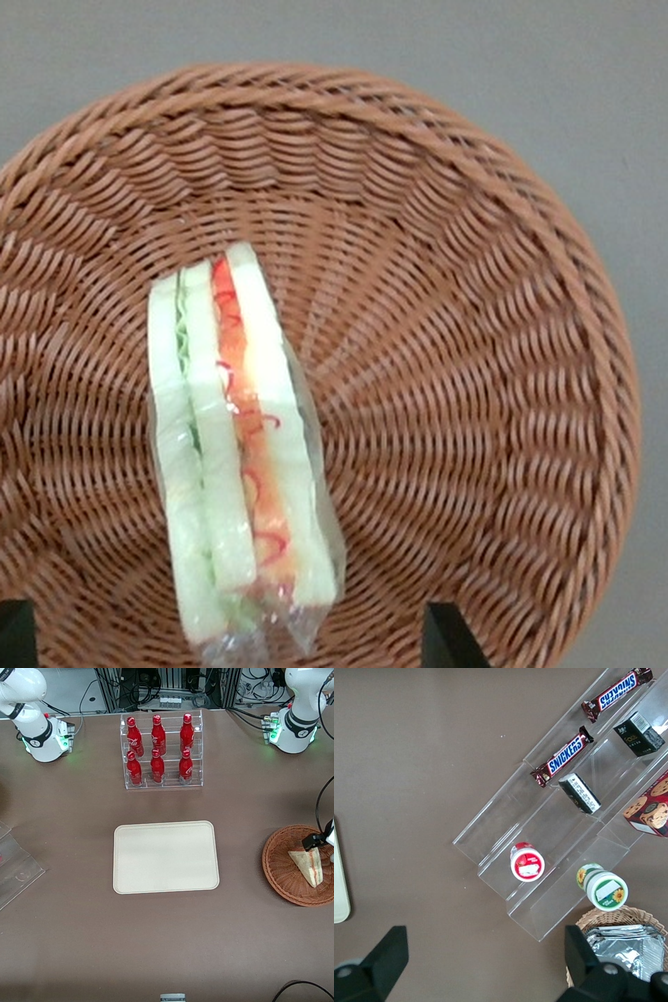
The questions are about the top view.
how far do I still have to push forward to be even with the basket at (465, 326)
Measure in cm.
13.9 centimeters
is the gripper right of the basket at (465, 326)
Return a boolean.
false
